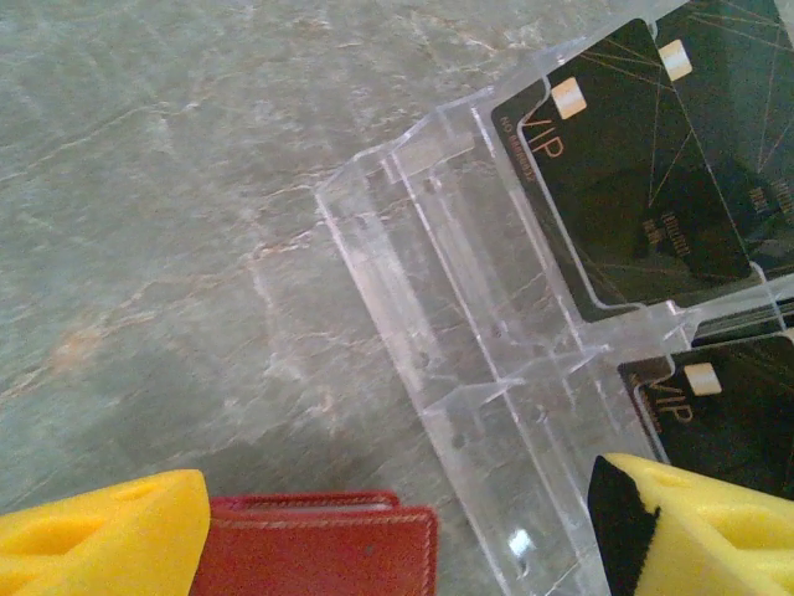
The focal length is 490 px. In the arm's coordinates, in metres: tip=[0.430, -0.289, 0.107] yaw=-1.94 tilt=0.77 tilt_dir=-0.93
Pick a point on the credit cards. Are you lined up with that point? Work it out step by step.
Credit cards: pixel (633, 174)
Spot straight below the gripper: (281, 439)
Error right in the image ~ 0.088 m
Error up in the image ~ 0.082 m
Image right, in the arm's axes = (cos(yaw), sin(yaw)) = (cos(-1.94), sin(-1.94)) = (-0.361, -0.933)
Image up, in the arm's axes = (-sin(yaw), cos(yaw)) = (0.933, -0.361)
Move = error right * image right + error up * image up = 0.088 * (-0.361, -0.933) + 0.082 * (0.933, -0.361) = (0.045, -0.112) m
New position = tip + move = (0.430, -0.289) + (0.045, -0.112) = (0.475, -0.401) m
Length of the move = sqrt(0.045**2 + (-0.112)**2) = 0.121 m
Lined up (within 0.02 m)? 0.121 >= 0.02, so no
